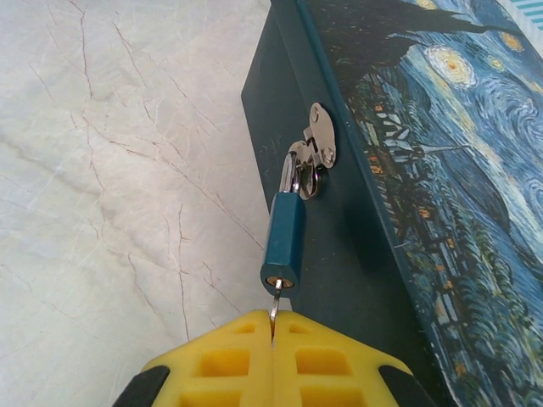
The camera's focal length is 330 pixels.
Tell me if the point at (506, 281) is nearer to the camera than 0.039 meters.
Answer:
Nope.
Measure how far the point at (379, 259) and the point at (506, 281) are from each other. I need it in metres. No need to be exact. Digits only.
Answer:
0.04
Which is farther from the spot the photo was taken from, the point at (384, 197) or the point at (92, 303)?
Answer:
point at (92, 303)
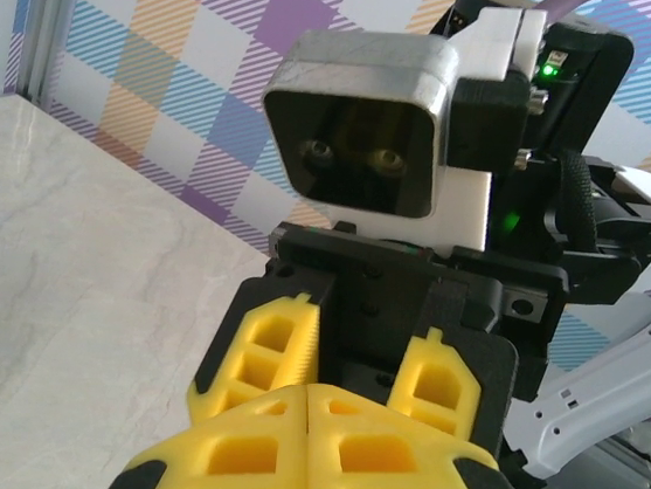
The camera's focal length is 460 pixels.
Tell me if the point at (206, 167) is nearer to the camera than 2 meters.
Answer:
Yep.
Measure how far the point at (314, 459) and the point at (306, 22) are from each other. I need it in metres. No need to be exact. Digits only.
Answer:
0.64
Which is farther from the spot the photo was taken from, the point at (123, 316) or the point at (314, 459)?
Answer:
point at (123, 316)
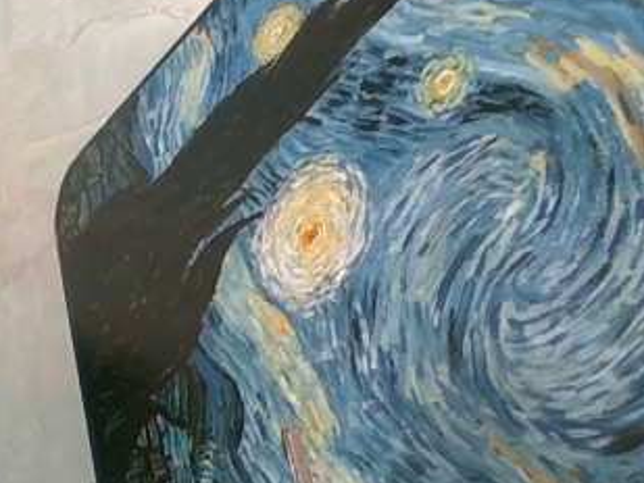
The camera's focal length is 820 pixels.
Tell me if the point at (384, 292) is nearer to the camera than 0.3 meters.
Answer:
Yep.
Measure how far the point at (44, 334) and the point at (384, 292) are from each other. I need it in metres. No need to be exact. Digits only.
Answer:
0.23
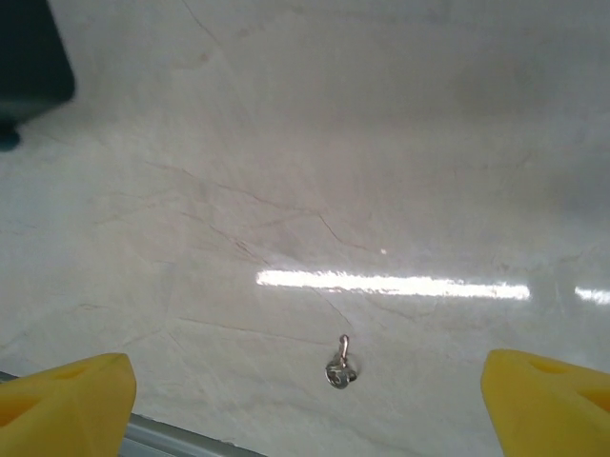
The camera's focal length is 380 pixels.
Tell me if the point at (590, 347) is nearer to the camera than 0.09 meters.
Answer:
Nope.
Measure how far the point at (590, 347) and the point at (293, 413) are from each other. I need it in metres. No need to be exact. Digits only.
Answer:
0.15
